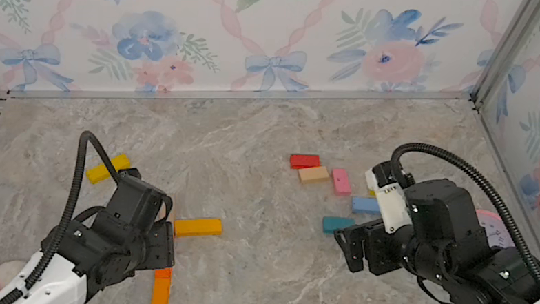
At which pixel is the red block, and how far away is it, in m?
(297, 160), 1.109 m
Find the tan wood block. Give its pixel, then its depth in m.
(308, 174), 1.071 m
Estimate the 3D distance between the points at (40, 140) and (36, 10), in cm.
28.0
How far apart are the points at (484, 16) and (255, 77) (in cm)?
50.4
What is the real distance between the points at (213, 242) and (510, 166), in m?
0.708
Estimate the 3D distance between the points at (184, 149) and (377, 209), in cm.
52.2
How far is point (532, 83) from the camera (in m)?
1.084
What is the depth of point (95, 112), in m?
1.194
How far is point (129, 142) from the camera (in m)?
1.139
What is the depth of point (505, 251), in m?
0.560
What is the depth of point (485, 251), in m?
0.579
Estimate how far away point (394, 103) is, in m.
1.218
